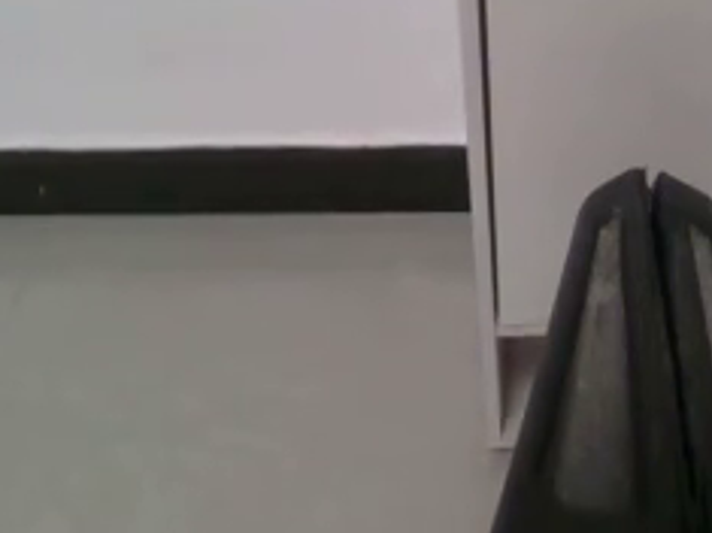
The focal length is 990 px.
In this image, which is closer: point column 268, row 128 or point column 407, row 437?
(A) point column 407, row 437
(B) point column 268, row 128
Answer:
A
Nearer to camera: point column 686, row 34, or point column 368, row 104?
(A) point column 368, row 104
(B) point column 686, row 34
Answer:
B
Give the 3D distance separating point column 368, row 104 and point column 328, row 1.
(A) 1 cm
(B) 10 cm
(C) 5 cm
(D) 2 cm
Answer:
B
